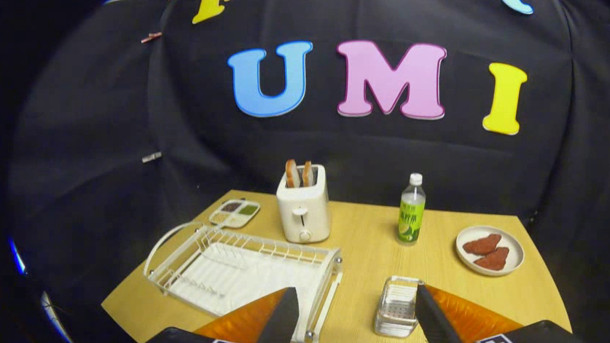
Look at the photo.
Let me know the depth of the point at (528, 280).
Maybe 31.0 centimeters.

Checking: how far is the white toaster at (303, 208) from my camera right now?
57.8 centimeters, roughly.

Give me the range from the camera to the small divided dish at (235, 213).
The depth is 80.8 centimeters.

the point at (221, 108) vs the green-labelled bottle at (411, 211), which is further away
The point at (221, 108) is deeper.

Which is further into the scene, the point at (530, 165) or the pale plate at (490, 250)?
Farther: the point at (530, 165)

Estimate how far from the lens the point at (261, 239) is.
The depth is 54.7 centimeters.

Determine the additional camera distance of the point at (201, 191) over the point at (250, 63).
Something like 32.6 centimeters.

